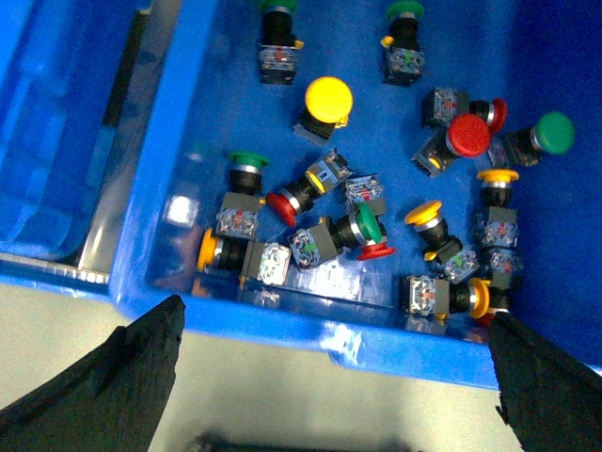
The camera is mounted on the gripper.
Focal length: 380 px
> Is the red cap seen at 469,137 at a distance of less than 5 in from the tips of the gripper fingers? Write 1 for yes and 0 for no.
0
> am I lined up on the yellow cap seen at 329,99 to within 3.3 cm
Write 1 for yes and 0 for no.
1
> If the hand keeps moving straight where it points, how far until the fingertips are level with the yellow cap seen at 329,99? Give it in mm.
245 mm.
